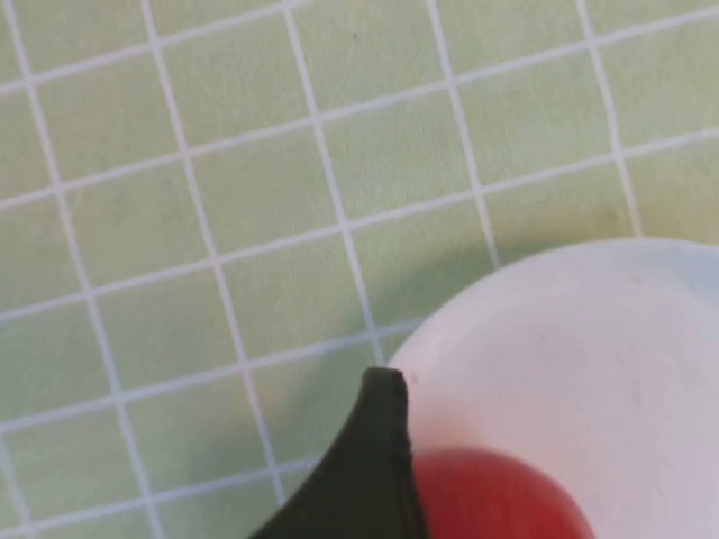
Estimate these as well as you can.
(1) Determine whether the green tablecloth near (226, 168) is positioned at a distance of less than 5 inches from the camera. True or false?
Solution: false
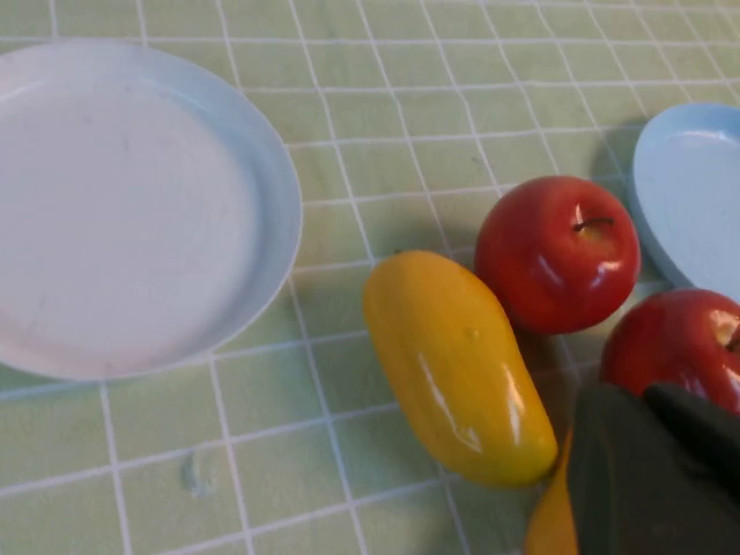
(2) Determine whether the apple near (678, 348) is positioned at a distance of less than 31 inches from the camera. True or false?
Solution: true
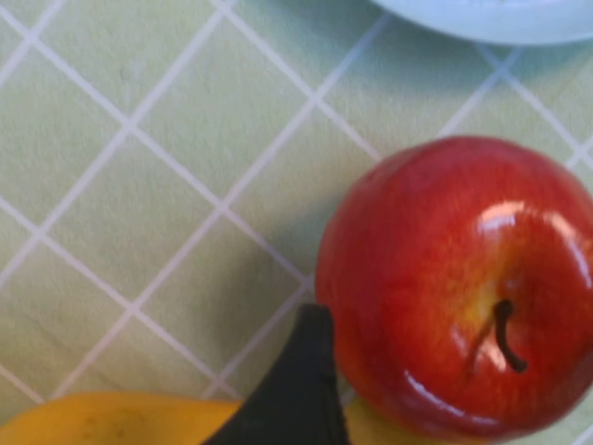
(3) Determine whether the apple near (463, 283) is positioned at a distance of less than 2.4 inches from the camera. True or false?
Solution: false
